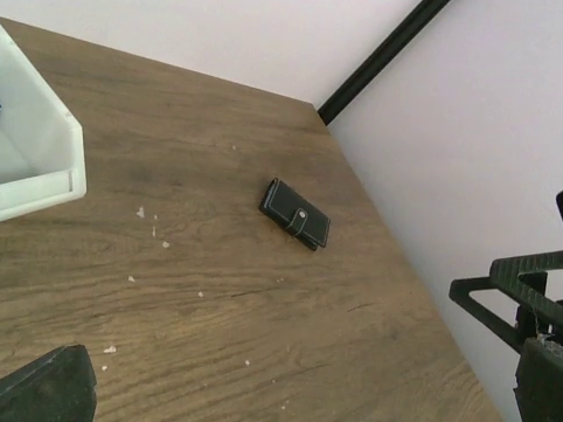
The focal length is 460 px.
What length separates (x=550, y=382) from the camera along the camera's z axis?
3.15 inches

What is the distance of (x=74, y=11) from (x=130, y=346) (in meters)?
0.440

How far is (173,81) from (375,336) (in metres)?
0.481

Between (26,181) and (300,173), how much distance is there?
0.460 metres

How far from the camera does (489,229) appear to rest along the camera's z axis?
0.779m

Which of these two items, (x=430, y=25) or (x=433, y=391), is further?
(x=430, y=25)

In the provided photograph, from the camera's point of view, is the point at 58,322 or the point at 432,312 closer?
the point at 58,322

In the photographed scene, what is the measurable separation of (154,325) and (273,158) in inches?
15.22

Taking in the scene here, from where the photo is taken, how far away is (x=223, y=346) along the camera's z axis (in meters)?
0.470

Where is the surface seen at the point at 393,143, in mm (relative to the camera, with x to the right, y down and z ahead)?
(226, -137, 915)

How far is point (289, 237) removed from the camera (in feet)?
2.128

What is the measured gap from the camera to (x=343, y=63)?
3.014ft

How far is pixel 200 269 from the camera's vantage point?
51.3cm

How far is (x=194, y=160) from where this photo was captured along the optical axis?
620 mm

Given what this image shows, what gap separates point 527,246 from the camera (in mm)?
737

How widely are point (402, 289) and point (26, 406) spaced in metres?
0.727

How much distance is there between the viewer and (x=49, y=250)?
41.6 centimetres

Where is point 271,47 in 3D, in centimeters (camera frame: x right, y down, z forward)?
(-1.7, -28.6, 79.6)

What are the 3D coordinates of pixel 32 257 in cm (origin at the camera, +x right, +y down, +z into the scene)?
(-21.5, 4.0, 40.3)

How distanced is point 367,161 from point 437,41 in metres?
0.270

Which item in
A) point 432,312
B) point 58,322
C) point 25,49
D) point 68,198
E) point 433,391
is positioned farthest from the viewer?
point 432,312

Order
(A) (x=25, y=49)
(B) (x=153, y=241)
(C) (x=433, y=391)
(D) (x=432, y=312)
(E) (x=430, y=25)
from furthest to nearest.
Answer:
(E) (x=430, y=25), (D) (x=432, y=312), (C) (x=433, y=391), (A) (x=25, y=49), (B) (x=153, y=241)
